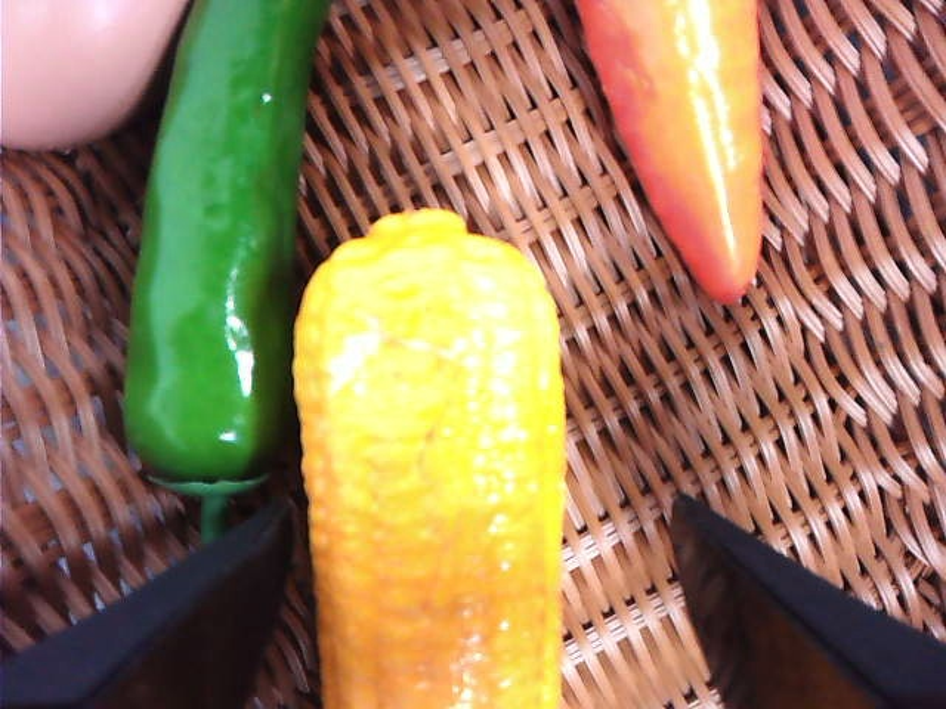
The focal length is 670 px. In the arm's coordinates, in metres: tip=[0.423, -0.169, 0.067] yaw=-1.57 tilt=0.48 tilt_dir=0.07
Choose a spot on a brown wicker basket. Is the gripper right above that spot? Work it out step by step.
Brown wicker basket: at (790, 406)
Where the gripper would land: (489, 516)
Gap right in the image ≈ 0.068 m
Gap up in the image ≈ 0.021 m
Image right, in the arm's axes = (cos(yaw), sin(yaw)) = (cos(-1.57), sin(-1.57)) = (0.001, -1.000)
Image up, in the arm's axes = (-sin(yaw), cos(yaw)) = (1.000, 0.001)
Move = gap right · image right + gap up · image up = 0.068 · (0.001, -1.000) + 0.021 · (1.000, 0.001) = (0.021, -0.068) m
Goal = tip + move = (0.423, -0.169) + (0.021, -0.068) = (0.444, -0.237) m
Distance to move = √(0.021² + (-0.068)²) = 0.071 m
Lined up (within 0.02 m)? 0.071 ≥ 0.02, so no
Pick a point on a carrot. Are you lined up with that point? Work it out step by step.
Carrot: at (674, 62)
Where the gripper would land: (489, 516)
Gap right in the image ≈ 0.036 m
Gap up in the image ≈ 0.084 m
Image right, in the arm's axes = (cos(yaw), sin(yaw)) = (cos(-1.57), sin(-1.57)) = (0.001, -1.000)
Image up, in the arm's axes = (-sin(yaw), cos(yaw)) = (1.000, 0.001)
Move = gap right · image right + gap up · image up = 0.036 · (0.001, -1.000) + 0.084 · (1.000, 0.001) = (0.084, -0.036) m
Goal = tip + move = (0.423, -0.169) + (0.084, -0.036) = (0.507, -0.205) m
Distance to move = √(0.084² + (-0.036)²) = 0.091 m
Lined up (within 0.02 m)? 0.091 ≥ 0.02, so no
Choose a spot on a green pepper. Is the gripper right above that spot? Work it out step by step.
Green pepper: at (209, 377)
Where the gripper would land: (489, 516)
Gap right in the image ≈ -0.051 m
Gap up in the image ≈ 0.026 m
Image right, in the arm's axes = (cos(yaw), sin(yaw)) = (cos(-1.57), sin(-1.57)) = (0.001, -1.000)
Image up, in the arm's axes = (-sin(yaw), cos(yaw)) = (1.000, 0.001)
Move = gap right · image right + gap up · image up = -0.051 · (0.001, -1.000) + 0.026 · (1.000, 0.001) = (0.026, 0.051) m
Goal = tip + move = (0.423, -0.169) + (0.026, 0.051) = (0.449, -0.118) m
Distance to move = √(0.026² + 0.051²) = 0.057 m
Lined up (within 0.02 m)? 0.057 ≥ 0.02, so no
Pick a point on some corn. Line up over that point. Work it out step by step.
Corn: at (429, 370)
Where the gripper would land: (489, 516)
Gap right in the image ≈ -0.009 m
Gap up in the image ≈ 0.025 m
Image right, in the arm's axes = (cos(yaw), sin(yaw)) = (cos(-1.57), sin(-1.57)) = (0.001, -1.000)
Image up, in the arm's axes = (-sin(yaw), cos(yaw)) = (1.000, 0.001)
Move = gap right · image right + gap up · image up = -0.009 · (0.001, -1.000) + 0.025 · (1.000, 0.001) = (0.025, 0.009) m
Goal = tip + move = (0.423, -0.169) + (0.025, 0.009) = (0.448, -0.160) m
Distance to move = √(0.025² + 0.009²) = 0.027 m
Lined up before moving (within 0.02 m)? 0.027 ≥ 0.02, so no
